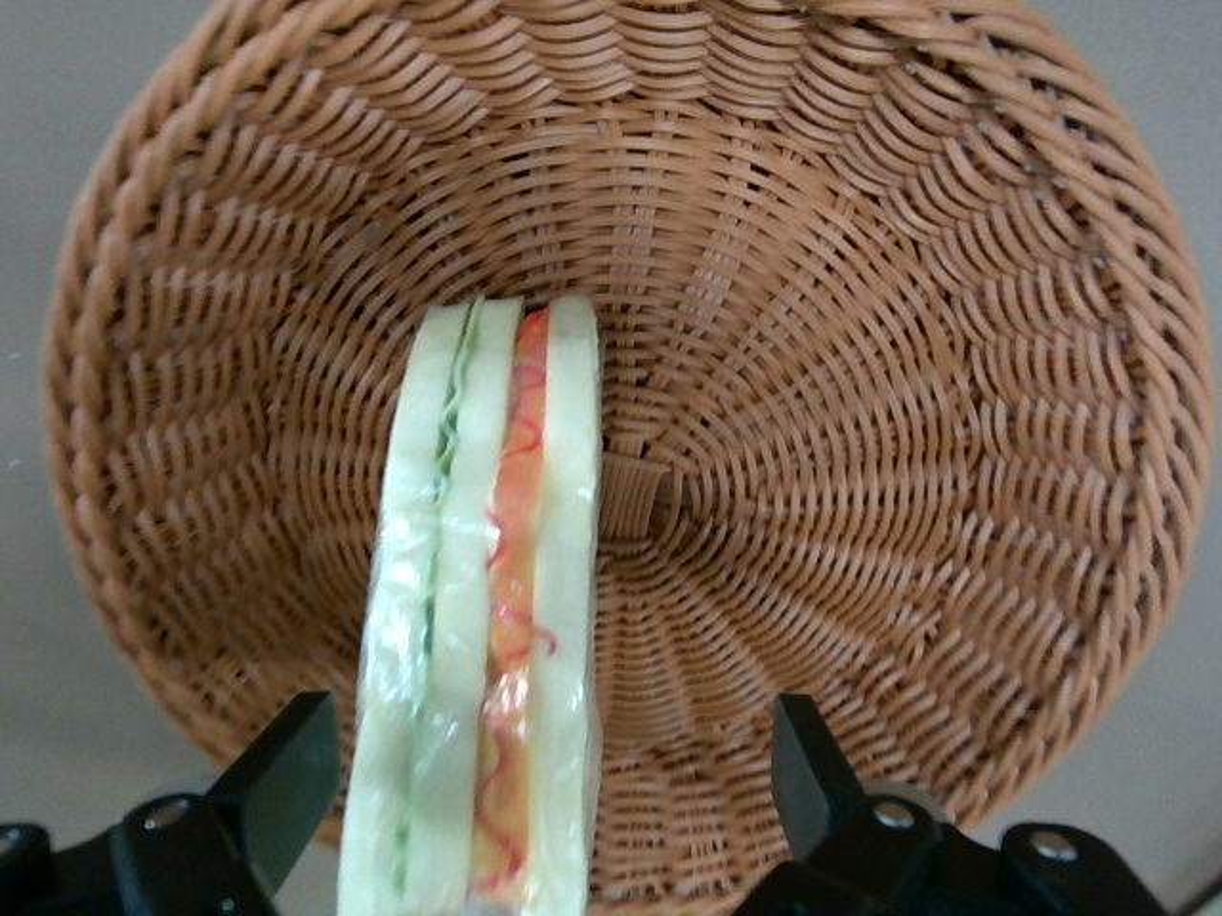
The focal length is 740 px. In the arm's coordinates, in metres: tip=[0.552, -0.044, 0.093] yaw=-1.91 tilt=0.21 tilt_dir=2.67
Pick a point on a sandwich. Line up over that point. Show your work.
Sandwich: at (487, 611)
Spot straight below the gripper: (561, 704)
Offset right in the picture: about -0.016 m
Offset up in the picture: about 0.022 m
Picture right, in the arm's axes = (cos(yaw), sin(yaw)) = (cos(-1.91), sin(-1.91)) = (-0.333, -0.943)
Picture up, in the arm's axes = (-sin(yaw), cos(yaw)) = (0.943, -0.333)
Move = offset right * picture right + offset up * picture up = -0.016 * (-0.333, -0.943) + 0.022 * (0.943, -0.333) = (0.026, 0.008) m
Target = tip + move = (0.552, -0.044) + (0.026, 0.008) = (0.578, -0.036) m
Distance to move = sqrt(0.026^2 + 0.008^2) = 0.027 m
Lined up before moving (within 0.02 m)? 0.027 >= 0.02, so no
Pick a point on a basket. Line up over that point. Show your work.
Basket: at (858, 384)
Spot straight below the gripper: (561, 704)
Offset right in the picture: about 0.082 m
Offset up in the picture: about 0.051 m
Picture right, in the arm's axes = (cos(yaw), sin(yaw)) = (cos(-1.91), sin(-1.91)) = (-0.333, -0.943)
Picture up, in the arm's axes = (-sin(yaw), cos(yaw)) = (0.943, -0.333)
Move = offset right * picture right + offset up * picture up = 0.082 * (-0.333, -0.943) + 0.051 * (0.943, -0.333) = (0.021, -0.094) m
Target = tip + move = (0.552, -0.044) + (0.021, -0.094) = (0.573, -0.138) m
Distance to move = sqrt(0.021^2 + (-0.094)^2) = 0.096 m
Lined up before moving (within 0.02 m)? 0.096 >= 0.02, so no
